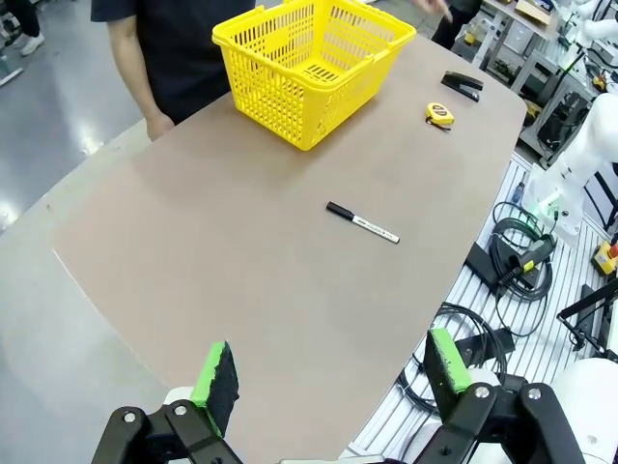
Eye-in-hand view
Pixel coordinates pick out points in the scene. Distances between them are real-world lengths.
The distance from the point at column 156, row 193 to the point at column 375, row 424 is 56.5 cm.
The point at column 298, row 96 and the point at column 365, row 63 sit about 12.4 cm from each other.
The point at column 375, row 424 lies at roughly 56.1 cm from the camera.
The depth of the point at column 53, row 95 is 191.4 cm.
